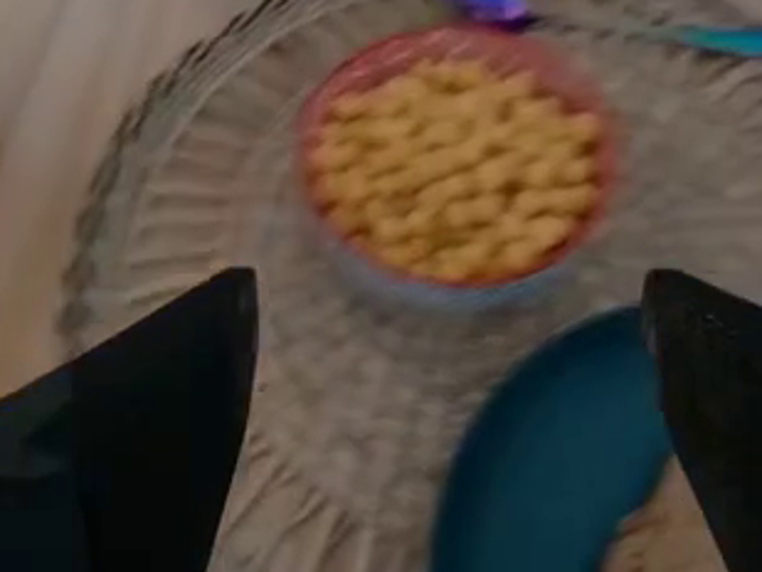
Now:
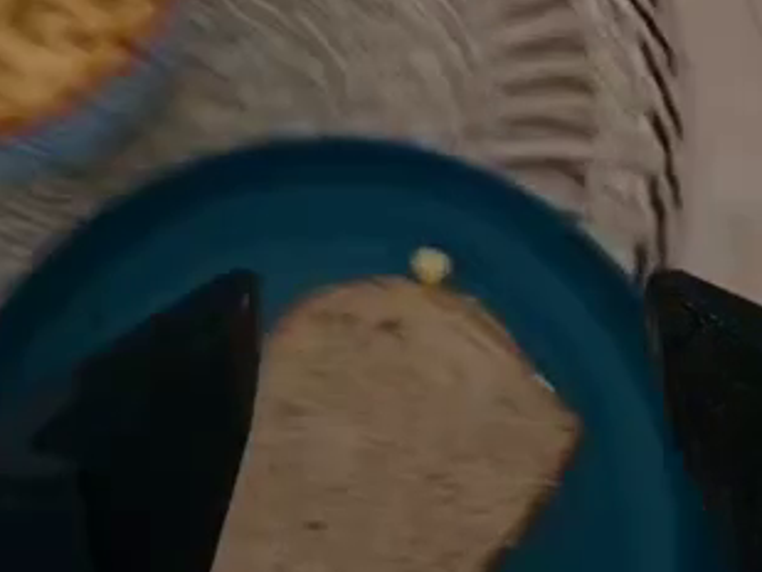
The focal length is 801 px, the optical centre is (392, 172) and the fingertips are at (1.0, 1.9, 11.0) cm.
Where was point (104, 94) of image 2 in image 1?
[561, 257]
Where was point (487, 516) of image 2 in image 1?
out of view
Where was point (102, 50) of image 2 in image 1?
[560, 223]
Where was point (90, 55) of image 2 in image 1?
[552, 226]
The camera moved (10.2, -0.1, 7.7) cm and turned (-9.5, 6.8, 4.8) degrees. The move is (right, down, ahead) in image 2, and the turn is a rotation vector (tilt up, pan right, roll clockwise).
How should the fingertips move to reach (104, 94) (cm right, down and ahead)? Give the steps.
In image 1: (561, 257)
Lens distortion: small
Without the rotation = (561, 257) rotated by (9.5, -6.8, -4.8) degrees = (464, 113)
Disparity in x = 464 − 104 = 360 px
Pixels from centre = 464 − 392 = 72 px
Depth = (focal length × move right − pixels from centre × move ahead) / disparity = (801 × 10.2 − 72 × 7.7) / 360 = (8170.2 − 554.4) / 360 = 7615.8 / 360 = 21.2 cm
Right of the camera = (x − centre x) × depth / focal length = (104 − 392) × 21.2 / 801 = -7.6 cm
Down from the camera = (y − centre y) × depth / focal length = (94 − 172) × 21.2 / 801 = -2.1 cm
From the fingertips = (right, down, depth) − fingertips = (-7.6, -2.1, 21.2) − (1.0, 1.9, 11.0) = (-8.6, -4.0, 10.2) cm
Is that point where the fingertips would close? no
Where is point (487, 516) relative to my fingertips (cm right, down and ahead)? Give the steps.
In image 1: out of view, so can't triangulate
Depth ≈ 20.3 cm
Right of the camera = (x − centre x) × depth / focal length = (487 − 392) × 20.3 / 801 = 2.4 cm
Down from the camera = (y − centre y) × depth / focal length = (516 − 172) × 20.3 / 801 = 8.7 cm
From the fingertips = (right, down, depth) − fingertips = (2.4, 8.7, 20.3) − (1.0, 1.9, 11.0) = (1.4, 6.8, 9.3) cm
Is that point where the fingertips would close? no
